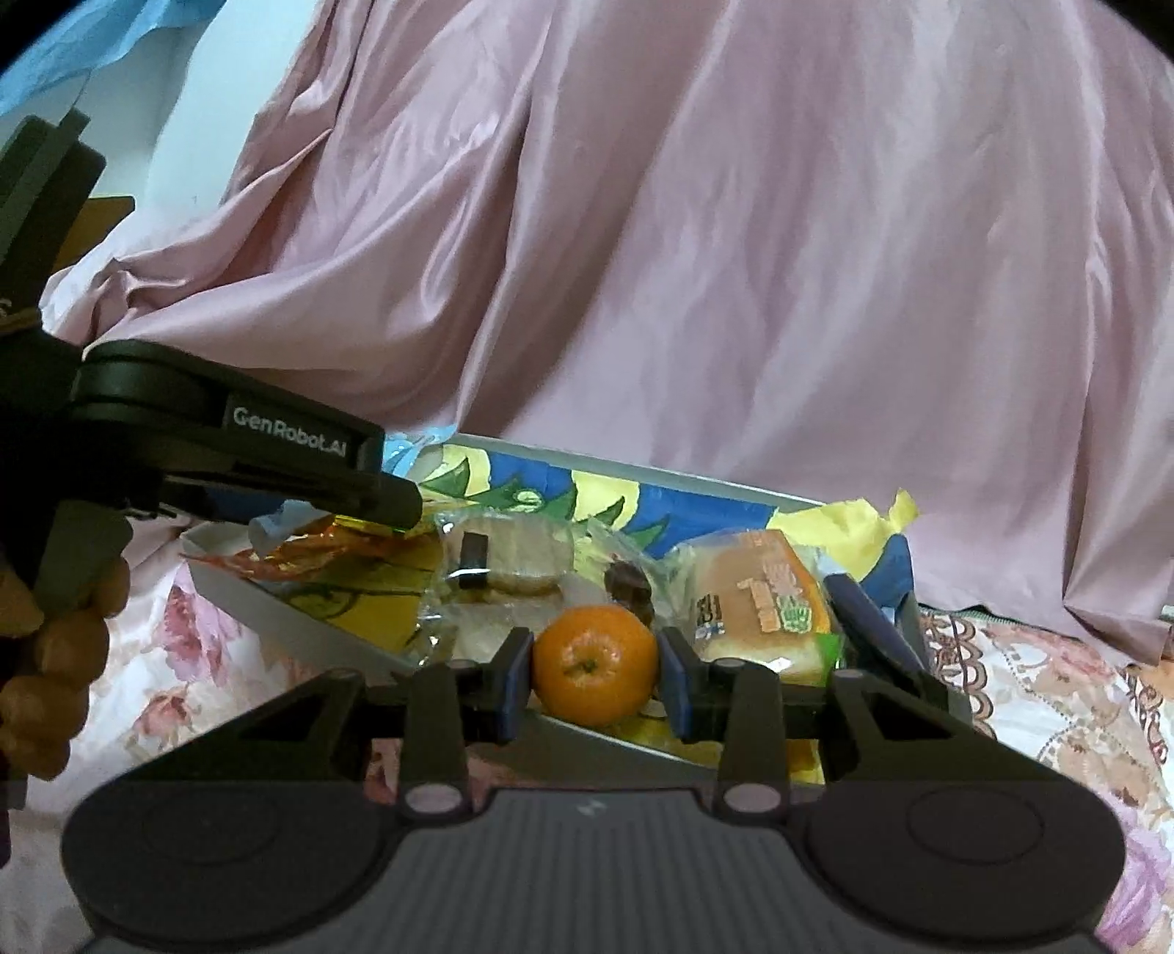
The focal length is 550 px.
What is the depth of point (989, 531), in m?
0.419
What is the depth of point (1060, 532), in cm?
38.9
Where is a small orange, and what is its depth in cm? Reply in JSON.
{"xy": [596, 660], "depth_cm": 12.7}
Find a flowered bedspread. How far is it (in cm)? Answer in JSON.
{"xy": [185, 671], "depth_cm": 25.9}
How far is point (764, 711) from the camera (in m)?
0.077
